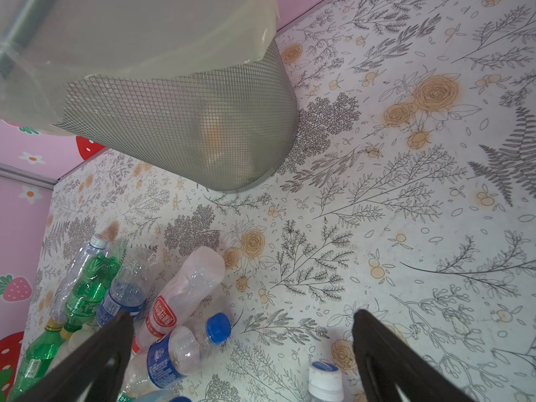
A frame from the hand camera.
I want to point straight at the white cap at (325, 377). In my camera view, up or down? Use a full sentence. Aiming the end effector at the white cap at (325, 377) requires, in the camera image, a move down.
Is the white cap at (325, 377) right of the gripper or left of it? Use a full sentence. The white cap at (325, 377) lies to the gripper's right.
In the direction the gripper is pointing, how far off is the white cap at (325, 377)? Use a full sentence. The approach-axis offset between the TCP and the white cap at (325, 377) is 5.2 cm.
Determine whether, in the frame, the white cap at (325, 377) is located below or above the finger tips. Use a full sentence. The white cap at (325, 377) appears below the finger tips in the frame.
